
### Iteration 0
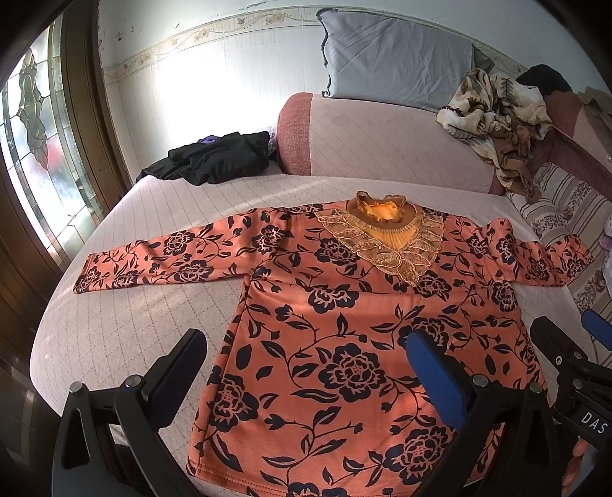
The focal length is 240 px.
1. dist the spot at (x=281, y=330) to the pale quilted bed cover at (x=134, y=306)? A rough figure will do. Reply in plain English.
Around 24 centimeters.
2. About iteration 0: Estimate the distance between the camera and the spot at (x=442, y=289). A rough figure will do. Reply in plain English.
30 centimeters, roughly.
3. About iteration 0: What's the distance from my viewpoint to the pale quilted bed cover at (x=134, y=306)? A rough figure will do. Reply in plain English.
Around 30 centimeters.

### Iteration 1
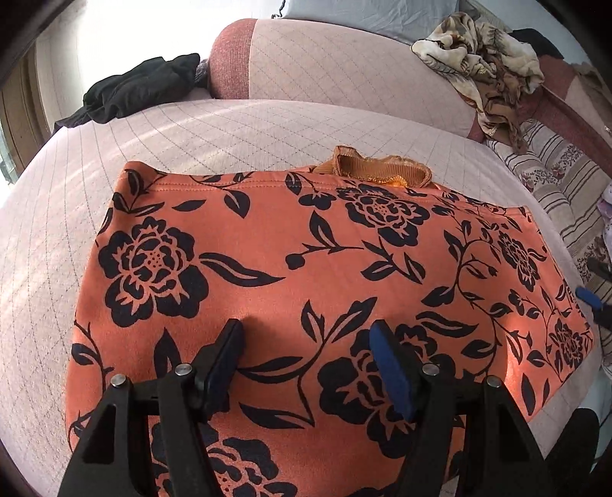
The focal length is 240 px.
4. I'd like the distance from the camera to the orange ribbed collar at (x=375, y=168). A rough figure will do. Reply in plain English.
Its depth is about 21 centimeters.
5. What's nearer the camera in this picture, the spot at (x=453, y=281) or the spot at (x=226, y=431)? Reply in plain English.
The spot at (x=226, y=431) is closer to the camera.
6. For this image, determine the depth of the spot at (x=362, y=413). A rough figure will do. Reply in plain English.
I'd say 8 centimeters.
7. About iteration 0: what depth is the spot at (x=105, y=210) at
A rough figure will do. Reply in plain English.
It's 75 centimeters away.
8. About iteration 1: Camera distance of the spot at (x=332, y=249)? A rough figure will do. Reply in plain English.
It's about 14 centimeters away.
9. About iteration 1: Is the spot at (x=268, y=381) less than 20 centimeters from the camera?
Yes
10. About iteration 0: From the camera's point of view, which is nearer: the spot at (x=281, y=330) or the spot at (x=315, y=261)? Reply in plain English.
That would be the spot at (x=281, y=330).
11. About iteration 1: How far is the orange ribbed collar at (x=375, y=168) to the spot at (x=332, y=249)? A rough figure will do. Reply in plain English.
Close to 12 centimeters.
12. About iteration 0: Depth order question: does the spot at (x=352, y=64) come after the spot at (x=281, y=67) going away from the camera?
No
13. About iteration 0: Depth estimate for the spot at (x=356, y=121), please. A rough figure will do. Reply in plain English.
It's about 53 centimeters away.
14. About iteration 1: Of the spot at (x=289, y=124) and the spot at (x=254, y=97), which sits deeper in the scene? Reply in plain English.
The more distant is the spot at (x=254, y=97).
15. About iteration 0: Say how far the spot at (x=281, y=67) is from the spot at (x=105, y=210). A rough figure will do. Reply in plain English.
roughly 94 centimeters
